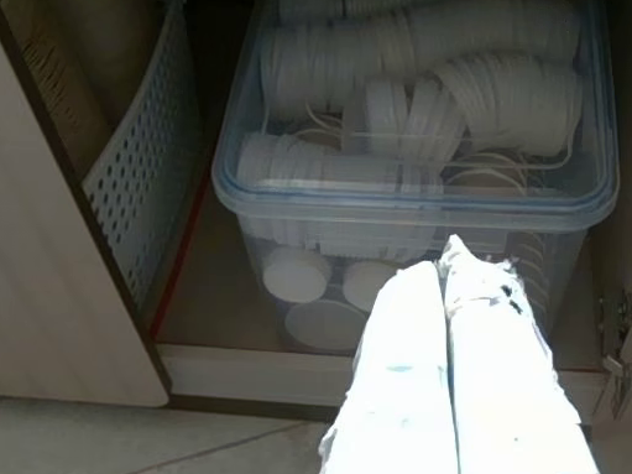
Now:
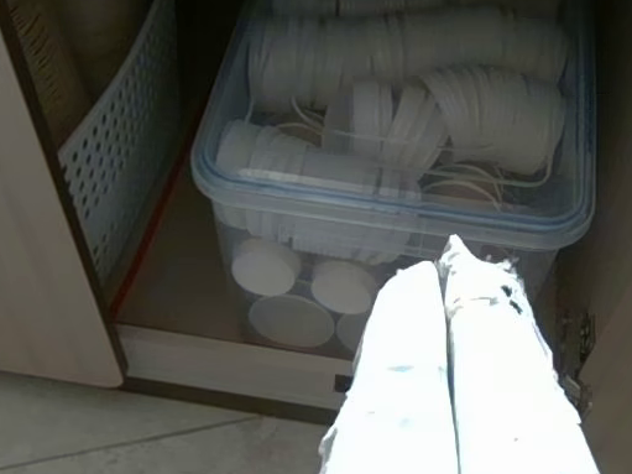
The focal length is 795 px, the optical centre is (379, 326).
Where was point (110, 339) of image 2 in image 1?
[152, 360]
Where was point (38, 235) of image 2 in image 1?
[72, 265]
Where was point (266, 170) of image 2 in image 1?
[287, 178]
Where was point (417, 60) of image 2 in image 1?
[428, 53]
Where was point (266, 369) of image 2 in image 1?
[307, 375]
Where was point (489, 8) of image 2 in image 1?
out of view
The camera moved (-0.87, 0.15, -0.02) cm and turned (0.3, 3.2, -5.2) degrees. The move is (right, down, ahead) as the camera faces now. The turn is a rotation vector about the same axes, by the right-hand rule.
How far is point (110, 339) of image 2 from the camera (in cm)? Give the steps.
Same point in image 1: (152, 360)
Lens distortion: small
Without the rotation = (152, 360) rotated by (-0.3, -3.2, 5.2) degrees = (101, 342)
Parallax in x = 101 - 110 = -9 px, too small to triangulate
Depth ≈ 69.7 cm
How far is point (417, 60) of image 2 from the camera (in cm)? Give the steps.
Same point in image 1: (428, 53)
Lens distortion: small
Without the rotation = (428, 53) rotated by (-0.3, -3.2, 5.2) degrees = (408, 62)
Parallax in x = 408 - 417 = -9 px, too small to triangulate
Depth ≈ 70.3 cm
